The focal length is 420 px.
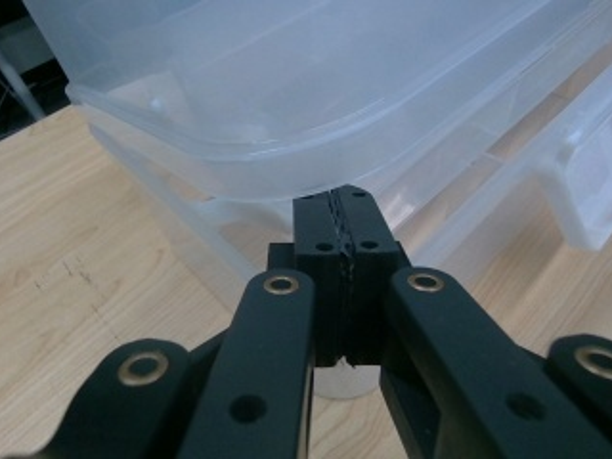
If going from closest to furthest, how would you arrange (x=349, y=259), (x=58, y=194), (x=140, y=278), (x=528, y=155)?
1. (x=349, y=259)
2. (x=528, y=155)
3. (x=140, y=278)
4. (x=58, y=194)

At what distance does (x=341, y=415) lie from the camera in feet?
0.663

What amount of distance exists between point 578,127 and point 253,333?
170 mm

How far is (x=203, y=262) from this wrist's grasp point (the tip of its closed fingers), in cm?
15.3

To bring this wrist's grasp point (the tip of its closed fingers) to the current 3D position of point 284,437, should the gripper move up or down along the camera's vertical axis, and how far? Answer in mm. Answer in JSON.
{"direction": "down", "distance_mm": 22}

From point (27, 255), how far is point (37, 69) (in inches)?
71.61

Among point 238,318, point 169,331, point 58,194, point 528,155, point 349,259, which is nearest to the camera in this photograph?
point 238,318

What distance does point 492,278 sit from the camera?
0.794ft

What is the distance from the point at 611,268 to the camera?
23.6 centimetres

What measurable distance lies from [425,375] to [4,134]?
1.904 meters

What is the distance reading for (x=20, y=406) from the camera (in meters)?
0.219

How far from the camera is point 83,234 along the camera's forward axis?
11.72 inches

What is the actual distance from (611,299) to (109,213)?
327mm

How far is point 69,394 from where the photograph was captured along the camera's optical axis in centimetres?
22.1

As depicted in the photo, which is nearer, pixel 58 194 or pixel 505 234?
pixel 505 234

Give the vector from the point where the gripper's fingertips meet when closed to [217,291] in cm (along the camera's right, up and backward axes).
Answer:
(-6.2, -3.5, -13.7)

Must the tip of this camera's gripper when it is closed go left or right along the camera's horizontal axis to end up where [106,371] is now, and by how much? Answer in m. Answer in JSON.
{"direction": "left", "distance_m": 0.037}

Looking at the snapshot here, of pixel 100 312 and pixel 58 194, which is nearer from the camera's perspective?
pixel 100 312

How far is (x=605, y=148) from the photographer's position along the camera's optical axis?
7.75 inches

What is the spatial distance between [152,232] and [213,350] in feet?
0.785

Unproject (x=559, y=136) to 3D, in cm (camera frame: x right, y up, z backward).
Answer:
(10.3, 3.8, -16.9)

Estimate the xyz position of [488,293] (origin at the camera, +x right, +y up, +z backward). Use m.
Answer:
(0.104, -0.036, -0.237)

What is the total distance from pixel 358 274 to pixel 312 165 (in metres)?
0.044

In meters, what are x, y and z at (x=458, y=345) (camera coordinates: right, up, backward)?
(0.023, -0.017, -0.062)

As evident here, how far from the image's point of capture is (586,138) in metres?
0.172

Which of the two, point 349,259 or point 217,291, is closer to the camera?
point 349,259

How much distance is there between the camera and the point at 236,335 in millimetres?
65
